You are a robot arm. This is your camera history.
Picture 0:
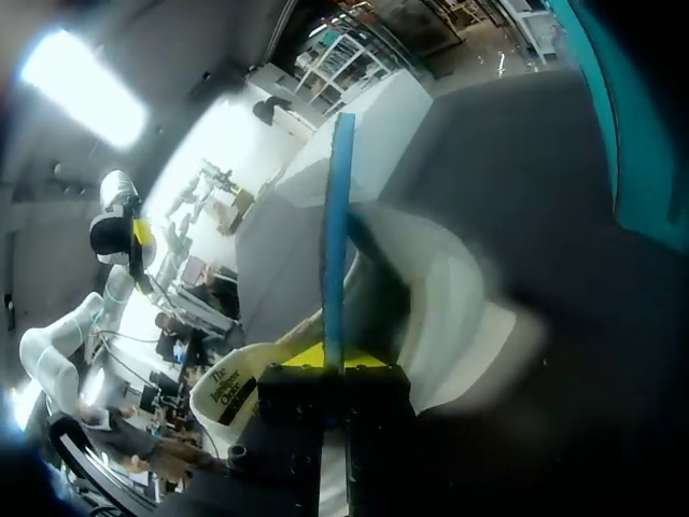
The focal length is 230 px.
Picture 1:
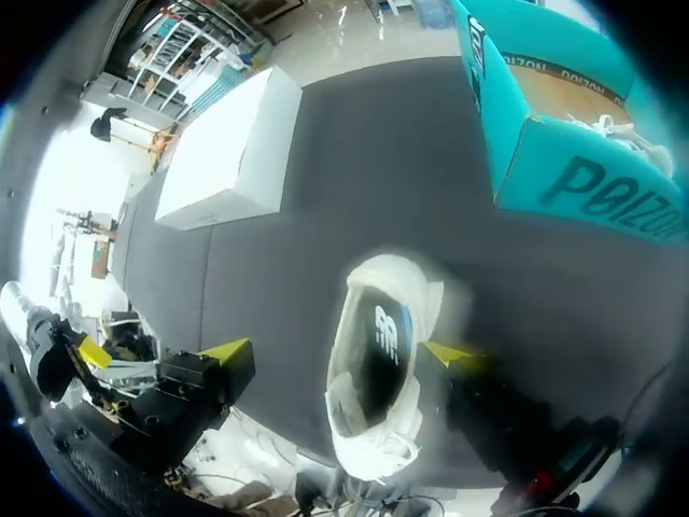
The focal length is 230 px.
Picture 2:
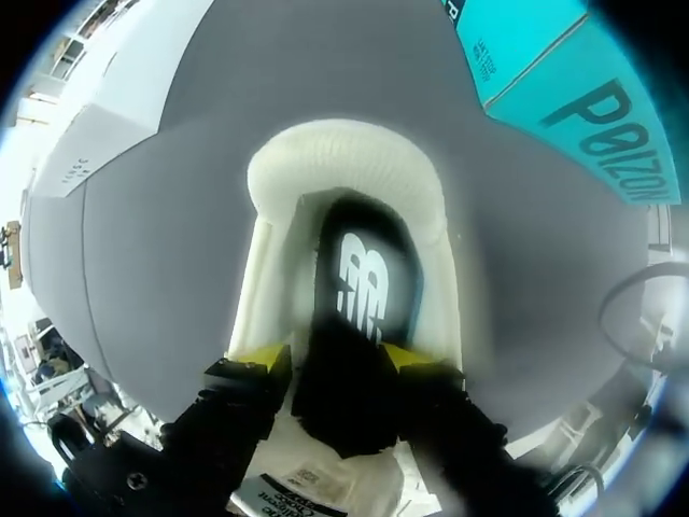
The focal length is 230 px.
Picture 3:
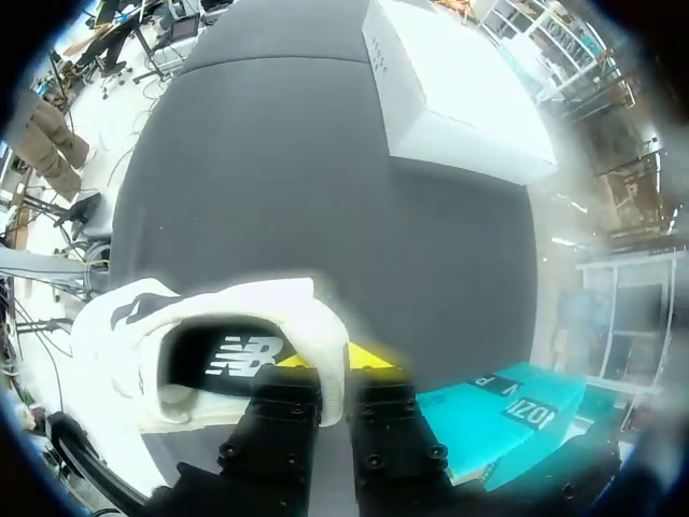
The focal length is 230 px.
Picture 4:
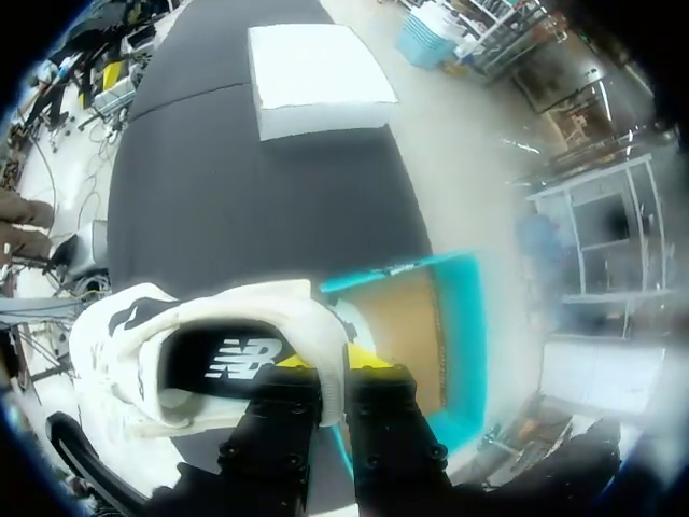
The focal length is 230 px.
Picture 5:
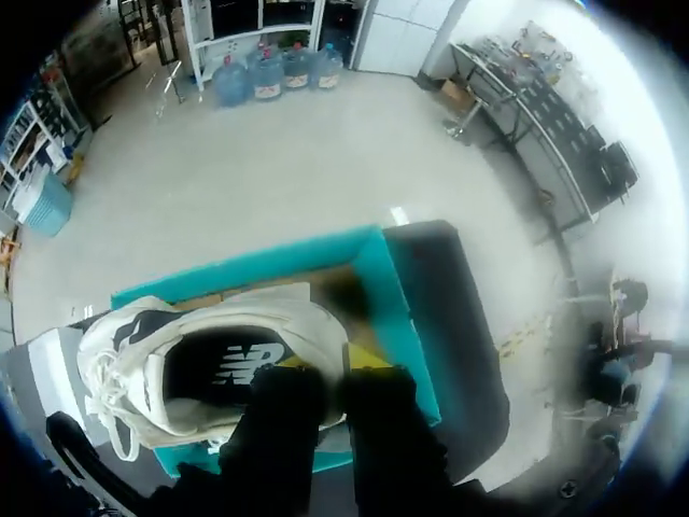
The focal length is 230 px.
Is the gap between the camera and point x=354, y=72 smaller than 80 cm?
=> No.
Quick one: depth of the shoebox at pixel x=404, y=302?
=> 26.5 cm.
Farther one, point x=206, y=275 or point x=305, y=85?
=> Point x=305, y=85.
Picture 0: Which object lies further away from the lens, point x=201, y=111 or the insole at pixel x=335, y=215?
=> Point x=201, y=111.
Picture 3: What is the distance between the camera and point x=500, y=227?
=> 28.8 cm.
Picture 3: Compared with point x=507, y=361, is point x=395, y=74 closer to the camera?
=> Yes.
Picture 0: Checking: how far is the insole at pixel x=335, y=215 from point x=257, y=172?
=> 467.9 cm.
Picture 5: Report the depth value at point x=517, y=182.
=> 174.7 cm.
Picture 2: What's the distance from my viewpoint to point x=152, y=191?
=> 16.3 cm.
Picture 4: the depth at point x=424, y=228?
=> 47.8 cm.
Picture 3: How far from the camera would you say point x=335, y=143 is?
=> 25.9 cm.
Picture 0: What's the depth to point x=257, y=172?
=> 411.9 cm.
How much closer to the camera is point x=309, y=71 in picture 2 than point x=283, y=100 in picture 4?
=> 18.5 cm.
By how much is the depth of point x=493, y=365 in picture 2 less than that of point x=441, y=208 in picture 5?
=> 130.4 cm.
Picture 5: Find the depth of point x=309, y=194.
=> 134.2 cm.
